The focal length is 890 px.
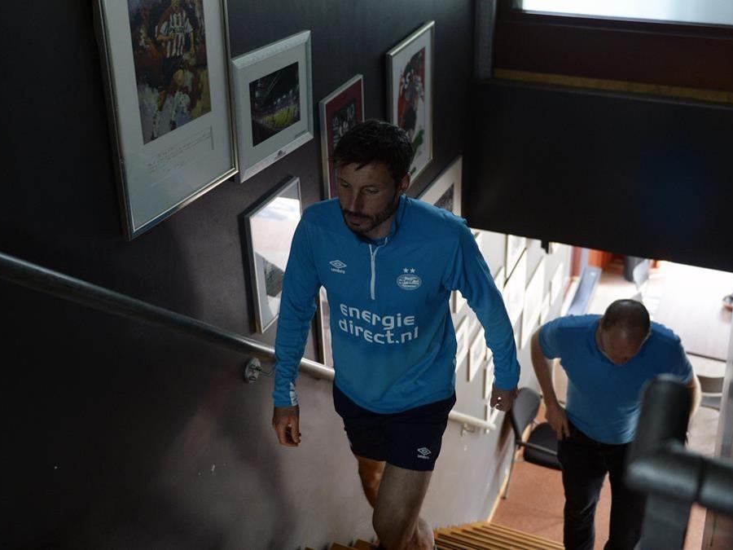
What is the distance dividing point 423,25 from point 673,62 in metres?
1.51

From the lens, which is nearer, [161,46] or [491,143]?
[161,46]

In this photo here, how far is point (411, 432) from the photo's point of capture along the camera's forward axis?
275cm

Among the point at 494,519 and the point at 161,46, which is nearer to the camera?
the point at 161,46

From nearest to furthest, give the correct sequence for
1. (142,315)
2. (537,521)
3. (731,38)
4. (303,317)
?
(142,315) → (303,317) → (731,38) → (537,521)

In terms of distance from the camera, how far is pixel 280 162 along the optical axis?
322cm

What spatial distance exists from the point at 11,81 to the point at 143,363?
907 millimetres

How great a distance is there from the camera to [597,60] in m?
5.03

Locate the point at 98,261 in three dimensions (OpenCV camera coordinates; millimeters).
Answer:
(-672, -33, 2245)

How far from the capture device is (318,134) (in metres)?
3.48

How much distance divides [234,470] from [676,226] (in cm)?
329

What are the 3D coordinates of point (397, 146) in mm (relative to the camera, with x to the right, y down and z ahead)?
(79, -333, 2308)

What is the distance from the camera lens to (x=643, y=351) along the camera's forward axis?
12.2 feet

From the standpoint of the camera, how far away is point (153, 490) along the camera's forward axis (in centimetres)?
261

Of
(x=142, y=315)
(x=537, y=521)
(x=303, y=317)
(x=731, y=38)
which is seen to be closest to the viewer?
(x=142, y=315)

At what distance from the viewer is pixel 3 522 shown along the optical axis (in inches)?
79.4

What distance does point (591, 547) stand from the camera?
4605 mm

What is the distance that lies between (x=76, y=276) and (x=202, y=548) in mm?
1190

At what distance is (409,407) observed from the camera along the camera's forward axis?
2.74m

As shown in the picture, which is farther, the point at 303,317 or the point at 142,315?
the point at 303,317

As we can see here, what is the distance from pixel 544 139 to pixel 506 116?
0.88 feet

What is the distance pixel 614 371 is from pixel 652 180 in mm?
1780

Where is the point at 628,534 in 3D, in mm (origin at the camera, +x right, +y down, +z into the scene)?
(1216, 1203, 4136)
